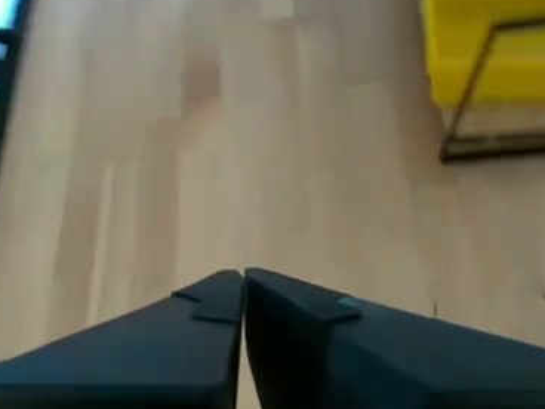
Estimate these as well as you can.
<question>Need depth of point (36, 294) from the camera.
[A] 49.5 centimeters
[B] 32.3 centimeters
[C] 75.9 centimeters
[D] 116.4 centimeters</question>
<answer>A</answer>
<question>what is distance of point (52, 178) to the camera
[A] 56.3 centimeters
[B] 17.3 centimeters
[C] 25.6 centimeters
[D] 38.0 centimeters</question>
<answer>A</answer>
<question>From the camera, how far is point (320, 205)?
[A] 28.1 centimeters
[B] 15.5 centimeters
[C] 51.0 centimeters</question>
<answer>C</answer>
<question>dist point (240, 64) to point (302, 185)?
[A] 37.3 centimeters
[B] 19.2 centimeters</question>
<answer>B</answer>
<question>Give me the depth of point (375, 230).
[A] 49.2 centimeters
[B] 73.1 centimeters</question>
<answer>A</answer>
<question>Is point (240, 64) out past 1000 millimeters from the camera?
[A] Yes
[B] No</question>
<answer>B</answer>
